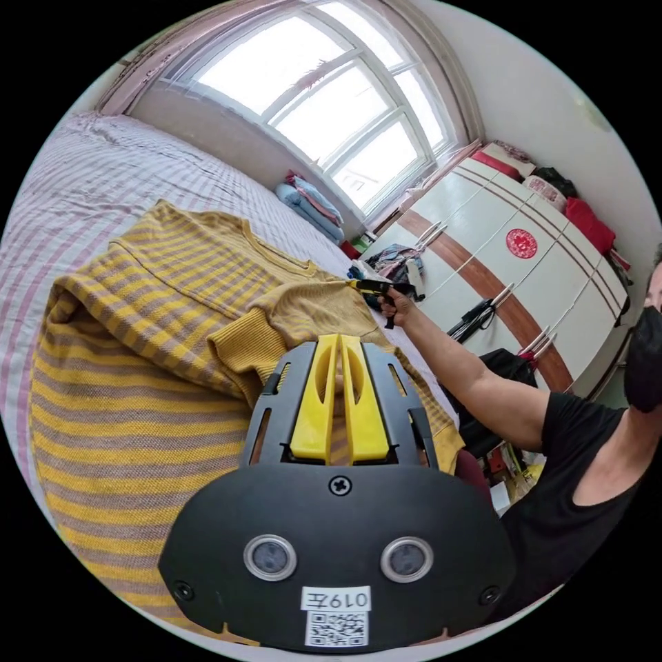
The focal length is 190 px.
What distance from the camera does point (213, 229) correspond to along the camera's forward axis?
30.9cm

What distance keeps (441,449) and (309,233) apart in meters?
1.19

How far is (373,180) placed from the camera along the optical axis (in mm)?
2152

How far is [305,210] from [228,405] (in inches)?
62.57

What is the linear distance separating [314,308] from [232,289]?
15.4 centimetres

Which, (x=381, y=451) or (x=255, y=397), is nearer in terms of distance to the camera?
(x=381, y=451)

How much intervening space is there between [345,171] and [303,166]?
806mm

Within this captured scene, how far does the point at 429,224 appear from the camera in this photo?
1.81m

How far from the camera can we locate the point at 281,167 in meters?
1.34

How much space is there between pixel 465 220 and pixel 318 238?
1.65m

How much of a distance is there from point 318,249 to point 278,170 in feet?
4.04

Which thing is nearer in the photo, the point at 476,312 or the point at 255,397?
the point at 255,397

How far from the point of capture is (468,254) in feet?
5.01

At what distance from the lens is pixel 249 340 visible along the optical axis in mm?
170

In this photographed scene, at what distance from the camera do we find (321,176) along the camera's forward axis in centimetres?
158.2

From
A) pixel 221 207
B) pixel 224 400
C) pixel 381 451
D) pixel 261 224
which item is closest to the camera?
pixel 381 451

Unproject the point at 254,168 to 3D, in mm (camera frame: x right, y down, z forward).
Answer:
(-691, -1457, 1250)

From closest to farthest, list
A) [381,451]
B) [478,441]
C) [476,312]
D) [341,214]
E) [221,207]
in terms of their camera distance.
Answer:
[381,451] < [221,207] < [478,441] < [476,312] < [341,214]

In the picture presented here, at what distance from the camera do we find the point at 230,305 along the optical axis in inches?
8.41

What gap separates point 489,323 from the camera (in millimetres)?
1352

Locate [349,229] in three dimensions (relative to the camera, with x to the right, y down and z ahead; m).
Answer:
(0.214, -1.328, 2.265)

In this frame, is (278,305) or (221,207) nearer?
(278,305)

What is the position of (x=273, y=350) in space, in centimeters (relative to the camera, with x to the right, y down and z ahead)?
(-6.0, 1.6, 19.0)
